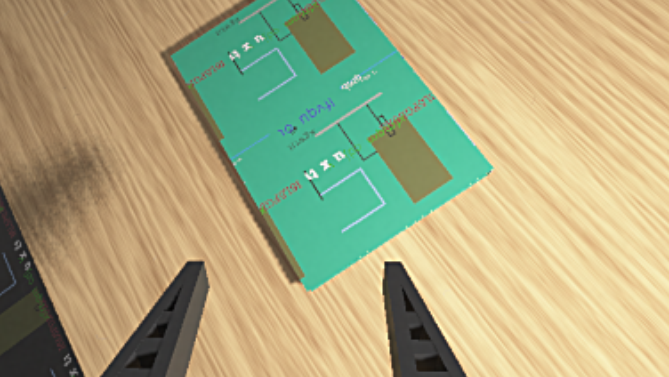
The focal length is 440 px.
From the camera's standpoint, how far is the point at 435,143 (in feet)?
0.964

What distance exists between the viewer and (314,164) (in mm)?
302

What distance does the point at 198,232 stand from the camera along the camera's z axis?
0.321 meters

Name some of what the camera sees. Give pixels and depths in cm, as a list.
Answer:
- book (326, 123): 30.7 cm

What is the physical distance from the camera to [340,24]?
321 millimetres

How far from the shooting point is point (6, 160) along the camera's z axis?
0.356m

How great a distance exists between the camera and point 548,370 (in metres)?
0.276

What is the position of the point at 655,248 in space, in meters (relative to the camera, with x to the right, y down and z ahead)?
(0.194, 0.035, 0.281)

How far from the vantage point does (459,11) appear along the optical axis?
0.329 metres

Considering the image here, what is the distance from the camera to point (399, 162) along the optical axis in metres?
0.294
